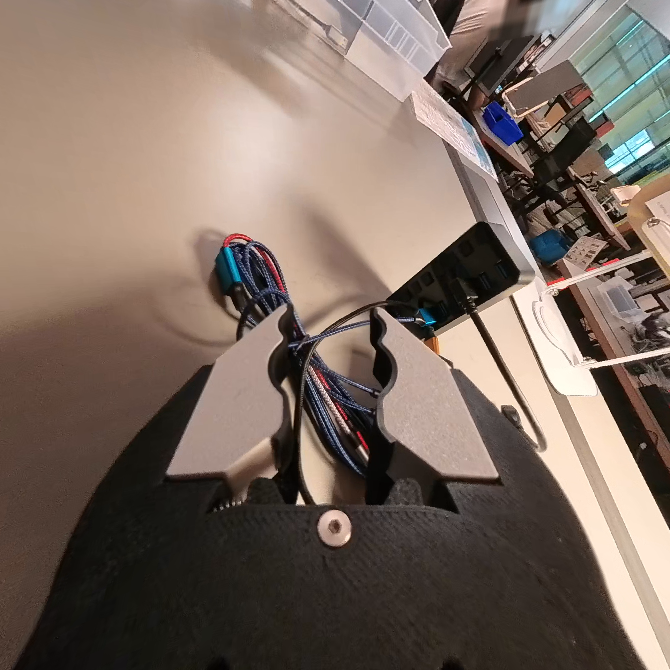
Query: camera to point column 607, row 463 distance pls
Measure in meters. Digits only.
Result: 0.38
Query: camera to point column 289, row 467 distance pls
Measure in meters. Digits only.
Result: 0.16
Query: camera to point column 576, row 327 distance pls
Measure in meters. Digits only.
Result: 1.49
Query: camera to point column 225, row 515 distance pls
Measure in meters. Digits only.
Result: 0.05
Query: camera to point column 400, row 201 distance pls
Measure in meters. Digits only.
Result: 0.37
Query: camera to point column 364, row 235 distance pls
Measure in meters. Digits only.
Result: 0.29
